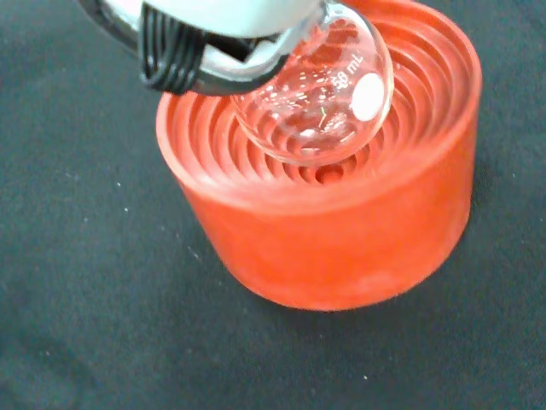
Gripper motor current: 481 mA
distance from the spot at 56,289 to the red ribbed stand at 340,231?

The vector from the spot at 56,289 to the red ribbed stand at 340,231 has a length of 115 millimeters.

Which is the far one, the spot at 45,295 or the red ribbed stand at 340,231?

Between the spot at 45,295 and the red ribbed stand at 340,231, the object deeper in the scene is the spot at 45,295.

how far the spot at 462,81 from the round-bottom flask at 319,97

Taking depth into account, the spot at 462,81 and the round-bottom flask at 319,97 are 40 millimeters apart.

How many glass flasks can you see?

You can see one glass flask.

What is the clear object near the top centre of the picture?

A round glass flask

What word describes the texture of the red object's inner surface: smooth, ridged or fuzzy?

Ridged

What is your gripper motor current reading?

Your gripper motor current is 481 mA.

